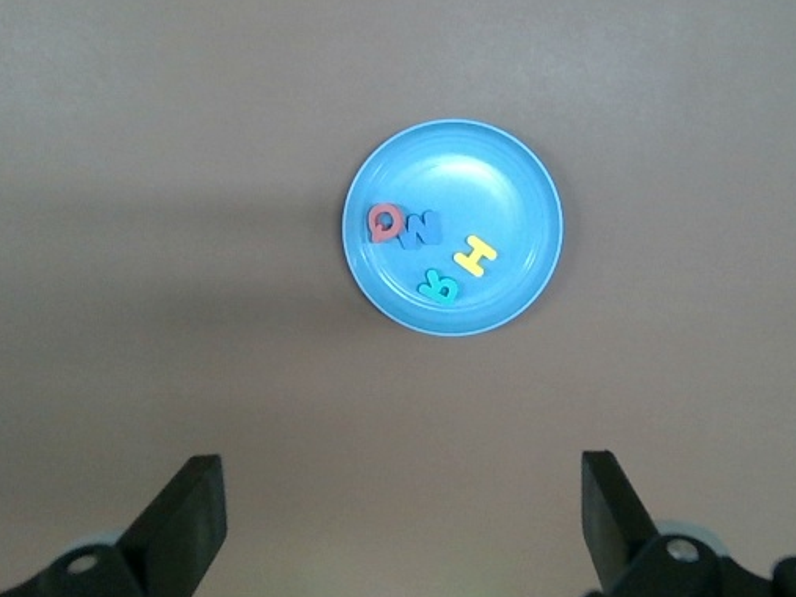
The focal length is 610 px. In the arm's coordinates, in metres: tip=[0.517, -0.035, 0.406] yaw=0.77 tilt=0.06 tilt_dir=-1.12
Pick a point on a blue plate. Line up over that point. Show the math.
Blue plate: pixel (452, 214)
Going straight down, the gripper lands at: (437, 228)
Error right in the picture ≈ 0.015 m
Error up in the picture ≈ 0.012 m
Picture right, in the arm's axes = (cos(yaw), sin(yaw)) = (cos(0.77), sin(0.77)) = (0.718, 0.696)
Picture up, in the arm's axes = (-sin(yaw), cos(yaw)) = (-0.696, 0.718)
Move = error right * picture right + error up * picture up = 0.015 * (0.718, 0.696) + 0.012 * (-0.696, 0.718) = (0.002, 0.019) m
Target = tip + move = (0.517, -0.035) + (0.002, 0.019) = (0.519, -0.016) m
Distance to move = sqrt(0.002^2 + 0.019^2) = 0.019 m
Lined up to begin with (within 0.02 m)? 0.019 < 0.02, so yes
